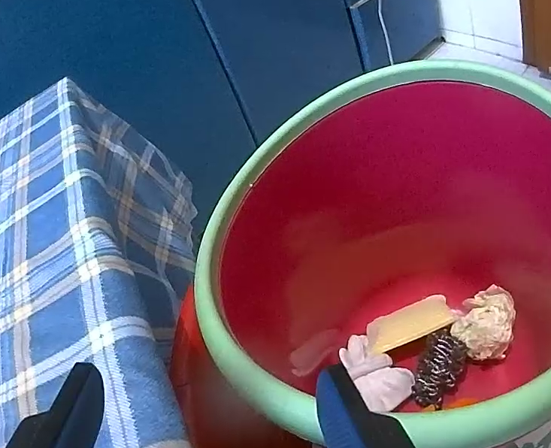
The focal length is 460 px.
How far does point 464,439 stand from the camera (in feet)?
0.48

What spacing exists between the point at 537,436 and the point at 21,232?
0.45 metres

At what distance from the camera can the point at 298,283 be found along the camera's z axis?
368 mm

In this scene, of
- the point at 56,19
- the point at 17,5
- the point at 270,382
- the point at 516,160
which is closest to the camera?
the point at 270,382

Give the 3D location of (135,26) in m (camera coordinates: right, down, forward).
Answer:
(-0.231, -0.346, 0.723)

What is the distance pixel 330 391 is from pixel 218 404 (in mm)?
167

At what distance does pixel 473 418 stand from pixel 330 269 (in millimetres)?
249

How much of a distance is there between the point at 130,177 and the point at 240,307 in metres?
0.24

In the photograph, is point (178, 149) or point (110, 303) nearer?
point (110, 303)

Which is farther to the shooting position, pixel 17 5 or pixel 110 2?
pixel 110 2

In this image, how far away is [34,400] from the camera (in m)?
0.18

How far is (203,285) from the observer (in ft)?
0.80

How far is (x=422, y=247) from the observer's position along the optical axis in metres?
0.41

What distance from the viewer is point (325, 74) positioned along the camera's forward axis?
1.07 meters

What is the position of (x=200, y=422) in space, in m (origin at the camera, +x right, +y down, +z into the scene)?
(-0.039, 0.106, 0.230)

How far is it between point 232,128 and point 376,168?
2.119 feet

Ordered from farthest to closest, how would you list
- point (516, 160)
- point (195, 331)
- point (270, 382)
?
point (516, 160) → point (195, 331) → point (270, 382)

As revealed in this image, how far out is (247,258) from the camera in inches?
11.85

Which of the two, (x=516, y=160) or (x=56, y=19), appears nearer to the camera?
(x=516, y=160)

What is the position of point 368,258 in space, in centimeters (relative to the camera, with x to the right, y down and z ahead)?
(8.5, 3.1, 41.3)

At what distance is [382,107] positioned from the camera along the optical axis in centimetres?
31.9

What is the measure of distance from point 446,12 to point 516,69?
0.28 meters

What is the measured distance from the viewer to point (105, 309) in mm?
206
